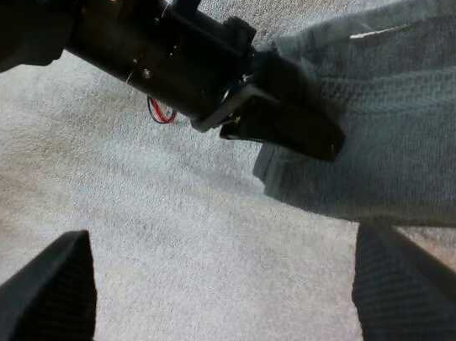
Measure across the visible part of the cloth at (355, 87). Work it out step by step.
Real size ≈ 15.4 cm
Edge pixels: (355, 14), (355, 219)
Size in pixels = 219 - 14 = 205 px
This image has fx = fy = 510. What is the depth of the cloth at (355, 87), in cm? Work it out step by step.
Distance from the camera = focal length × real size / size in pixels = 510 × 15.4 / 205 = 38.3 cm
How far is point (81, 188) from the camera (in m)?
0.48
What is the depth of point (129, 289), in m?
0.43
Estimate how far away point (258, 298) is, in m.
0.37
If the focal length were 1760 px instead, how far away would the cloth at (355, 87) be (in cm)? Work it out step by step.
Distance from the camera = focal length × real size / size in pixels = 1760 × 15.4 / 205 = 132.2 cm
